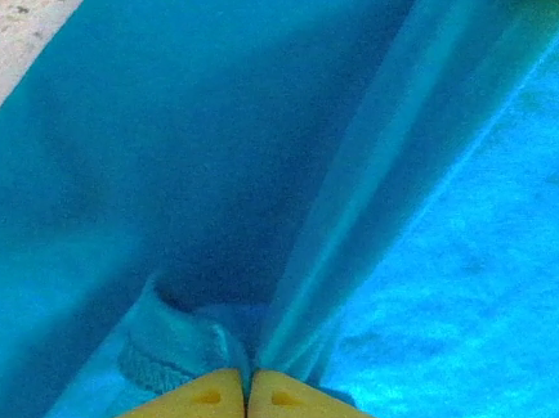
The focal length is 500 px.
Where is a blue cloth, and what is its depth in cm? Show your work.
Position in the image: (259, 99)
Edges: (6, 99), (328, 364)
Size in the image = √((328 - 6)² + (364 - 99)²) = 417 px
Actual size ≈ 11.9 cm
Distance from the camera = focal length × actual size / size in the image = 500 × 11.9 / 417 = 14.3 cm
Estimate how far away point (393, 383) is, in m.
0.156
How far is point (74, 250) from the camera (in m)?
0.141
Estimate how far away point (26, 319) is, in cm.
14.3
